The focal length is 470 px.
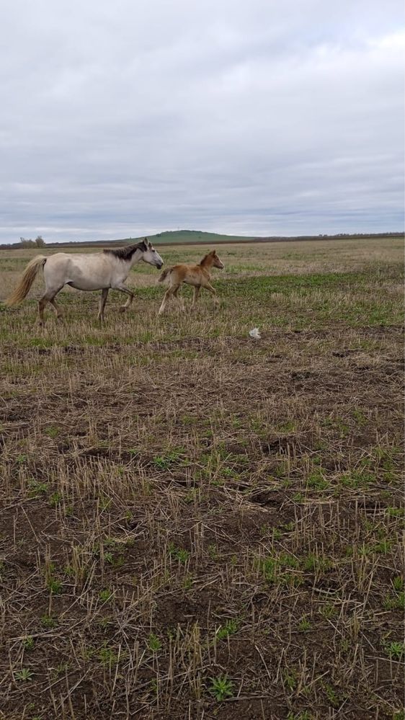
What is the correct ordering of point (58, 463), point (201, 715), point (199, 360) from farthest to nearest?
point (199, 360)
point (58, 463)
point (201, 715)

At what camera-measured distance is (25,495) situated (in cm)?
409

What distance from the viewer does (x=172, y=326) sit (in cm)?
1166

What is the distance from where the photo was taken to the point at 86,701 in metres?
2.27

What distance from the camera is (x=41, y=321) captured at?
465 inches

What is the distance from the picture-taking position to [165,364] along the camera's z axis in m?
8.26

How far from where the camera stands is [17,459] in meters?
4.70

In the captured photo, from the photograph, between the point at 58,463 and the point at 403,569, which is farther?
the point at 58,463

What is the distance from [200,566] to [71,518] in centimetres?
120

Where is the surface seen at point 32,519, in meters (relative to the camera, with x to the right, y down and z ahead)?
(-1.37, 1.28, 3.76)

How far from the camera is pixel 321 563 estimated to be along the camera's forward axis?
3.20 metres

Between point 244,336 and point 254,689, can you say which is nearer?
point 254,689

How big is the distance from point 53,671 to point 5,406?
439cm

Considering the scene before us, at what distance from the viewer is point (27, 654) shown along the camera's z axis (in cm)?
254

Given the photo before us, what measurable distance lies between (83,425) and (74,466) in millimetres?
1103

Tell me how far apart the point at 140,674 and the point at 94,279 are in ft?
35.7

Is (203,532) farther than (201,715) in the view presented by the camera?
Yes

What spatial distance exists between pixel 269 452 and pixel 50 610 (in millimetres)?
2676

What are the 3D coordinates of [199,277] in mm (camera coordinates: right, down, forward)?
(-77, -2498, 14203)

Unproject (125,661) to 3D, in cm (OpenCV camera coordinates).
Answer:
(-41, 161, 249)

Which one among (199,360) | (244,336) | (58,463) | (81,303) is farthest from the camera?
(81,303)

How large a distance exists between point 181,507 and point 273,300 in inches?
488

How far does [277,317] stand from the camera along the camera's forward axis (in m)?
12.7
